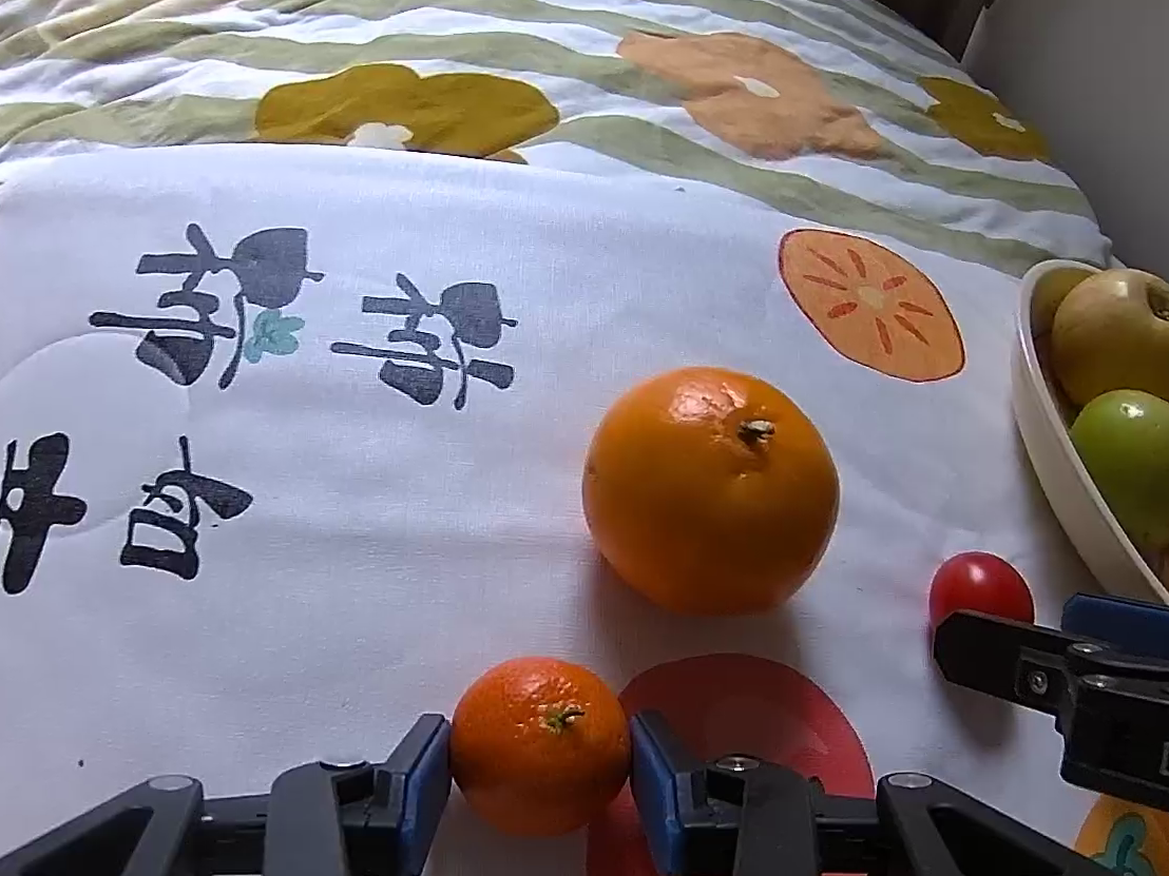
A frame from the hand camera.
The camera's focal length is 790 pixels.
Sweeping the large orange at (x=711, y=483) farther from the small red tomato at (x=980, y=582): fingers go on which side of the large orange at (x=711, y=483), right or left, in the camera view? Answer: right
If I stand where the camera is, which way do I move my hand to go from the small red tomato at (x=980, y=582) to the large orange at (x=711, y=483), right or left? Answer: left
